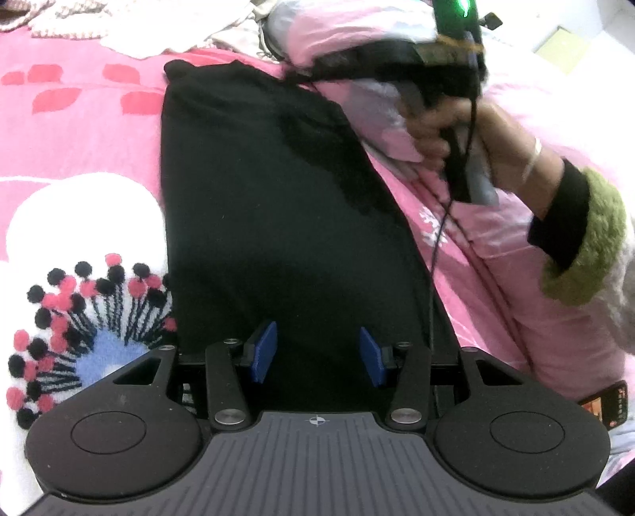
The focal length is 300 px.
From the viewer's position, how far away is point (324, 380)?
158 millimetres

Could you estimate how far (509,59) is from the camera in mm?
243

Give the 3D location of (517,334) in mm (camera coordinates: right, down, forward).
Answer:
(264, 98, 319)

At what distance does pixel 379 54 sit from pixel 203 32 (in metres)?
0.312

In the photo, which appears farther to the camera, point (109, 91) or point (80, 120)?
point (109, 91)

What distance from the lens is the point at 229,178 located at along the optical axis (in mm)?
198

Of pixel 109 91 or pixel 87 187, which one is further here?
pixel 109 91

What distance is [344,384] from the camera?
16.0 centimetres

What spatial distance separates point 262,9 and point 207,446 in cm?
59.1

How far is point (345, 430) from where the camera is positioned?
0.191 ft

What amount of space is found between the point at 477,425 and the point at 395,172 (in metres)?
0.387

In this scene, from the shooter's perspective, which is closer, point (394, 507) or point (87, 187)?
point (394, 507)

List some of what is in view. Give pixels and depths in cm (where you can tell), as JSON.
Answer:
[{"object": "pink quilt", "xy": [496, 246], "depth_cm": 31.0}, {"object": "black cloth", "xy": [278, 206], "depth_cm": 20.6}, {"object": "green sleeve", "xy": [584, 246]}]

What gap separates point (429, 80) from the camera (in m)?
0.175

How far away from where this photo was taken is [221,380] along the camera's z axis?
0.075 meters

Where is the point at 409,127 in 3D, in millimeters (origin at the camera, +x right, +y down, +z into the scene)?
(73, -106, 214)

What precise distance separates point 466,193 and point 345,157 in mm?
128

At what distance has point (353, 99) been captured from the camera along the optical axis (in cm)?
35.1
